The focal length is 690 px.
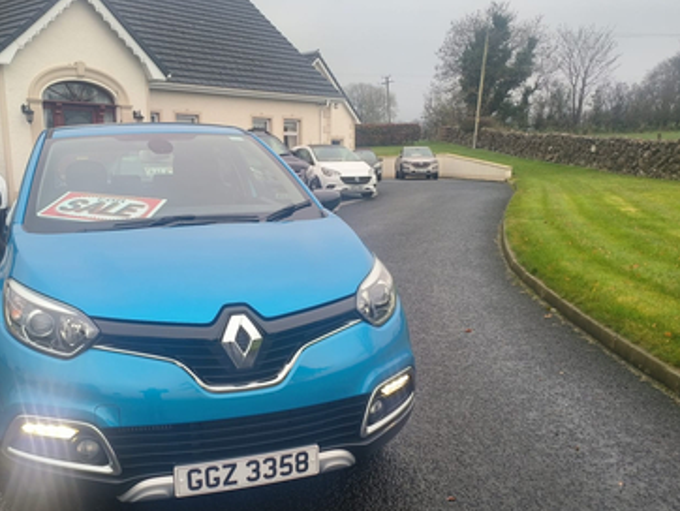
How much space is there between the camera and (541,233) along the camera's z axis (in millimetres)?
12061

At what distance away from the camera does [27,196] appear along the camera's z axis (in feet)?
12.8

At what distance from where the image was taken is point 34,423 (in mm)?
2571

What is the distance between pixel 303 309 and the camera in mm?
2889

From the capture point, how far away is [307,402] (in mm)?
2752

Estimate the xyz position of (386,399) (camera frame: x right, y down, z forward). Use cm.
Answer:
(20, 64, 306)

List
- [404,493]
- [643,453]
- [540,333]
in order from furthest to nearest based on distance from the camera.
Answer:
[540,333] → [643,453] → [404,493]

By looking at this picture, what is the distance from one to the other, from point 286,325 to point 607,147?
112 ft

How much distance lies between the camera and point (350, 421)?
290cm

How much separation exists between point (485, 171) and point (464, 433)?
32.6 metres

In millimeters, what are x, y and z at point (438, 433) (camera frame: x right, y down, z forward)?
(601, 1096, 4261)

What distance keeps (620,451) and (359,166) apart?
1778 cm

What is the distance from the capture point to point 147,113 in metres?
20.7

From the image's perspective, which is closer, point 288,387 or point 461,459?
point 288,387

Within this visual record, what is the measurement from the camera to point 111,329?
2.65 m

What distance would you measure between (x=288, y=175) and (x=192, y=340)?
7.18ft

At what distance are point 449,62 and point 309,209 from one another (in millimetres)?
58748

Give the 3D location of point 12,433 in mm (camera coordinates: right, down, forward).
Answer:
(-1303, 705, 2612)

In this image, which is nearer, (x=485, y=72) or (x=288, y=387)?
(x=288, y=387)

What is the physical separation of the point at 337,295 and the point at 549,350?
370cm

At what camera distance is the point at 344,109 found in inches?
1434

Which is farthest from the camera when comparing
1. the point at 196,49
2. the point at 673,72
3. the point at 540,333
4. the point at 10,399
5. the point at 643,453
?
the point at 673,72

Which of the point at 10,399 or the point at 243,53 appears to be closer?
the point at 10,399
